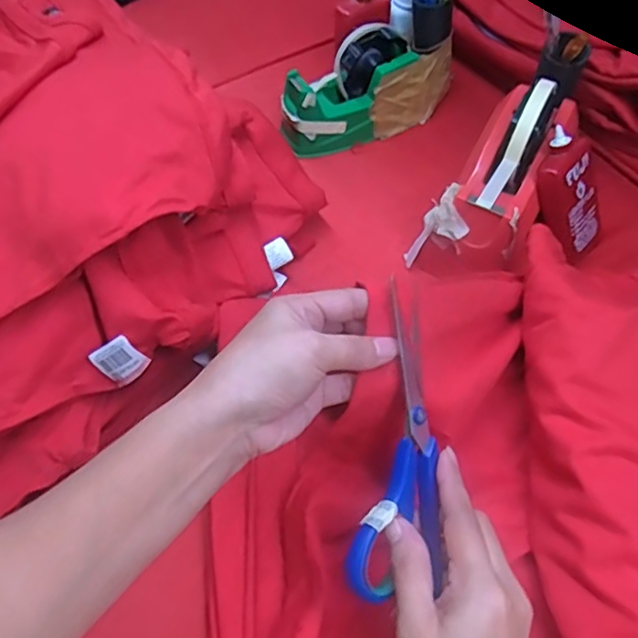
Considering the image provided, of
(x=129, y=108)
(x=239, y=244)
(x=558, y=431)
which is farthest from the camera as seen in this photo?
(x=239, y=244)

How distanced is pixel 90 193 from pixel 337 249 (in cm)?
23.7

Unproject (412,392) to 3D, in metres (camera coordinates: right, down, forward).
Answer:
(0.053, 0.041, 0.339)

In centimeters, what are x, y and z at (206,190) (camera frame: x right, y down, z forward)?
(-8.2, -9.3, 43.6)

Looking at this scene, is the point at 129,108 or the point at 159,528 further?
the point at 129,108

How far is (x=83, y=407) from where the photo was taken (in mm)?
430

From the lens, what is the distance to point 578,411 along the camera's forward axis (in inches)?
14.51

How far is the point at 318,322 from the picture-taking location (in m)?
0.345

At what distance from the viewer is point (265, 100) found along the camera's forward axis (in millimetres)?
682

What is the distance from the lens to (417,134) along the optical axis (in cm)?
64.8

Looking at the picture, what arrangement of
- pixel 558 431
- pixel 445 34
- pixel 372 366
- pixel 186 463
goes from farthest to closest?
pixel 445 34
pixel 558 431
pixel 372 366
pixel 186 463

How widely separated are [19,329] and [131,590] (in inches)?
7.54

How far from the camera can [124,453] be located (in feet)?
0.956

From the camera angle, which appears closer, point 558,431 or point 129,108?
point 558,431

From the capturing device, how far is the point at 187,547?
411mm

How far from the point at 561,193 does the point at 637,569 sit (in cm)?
29.6

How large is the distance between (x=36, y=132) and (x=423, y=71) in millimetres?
376

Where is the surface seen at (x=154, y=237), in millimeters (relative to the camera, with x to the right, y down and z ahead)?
(-117, -58, 427)

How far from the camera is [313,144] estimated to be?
2.000 ft

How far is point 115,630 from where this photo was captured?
39.4 centimetres

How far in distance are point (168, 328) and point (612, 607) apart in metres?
0.316

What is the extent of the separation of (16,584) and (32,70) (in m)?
0.370

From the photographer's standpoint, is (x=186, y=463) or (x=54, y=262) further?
(x=54, y=262)
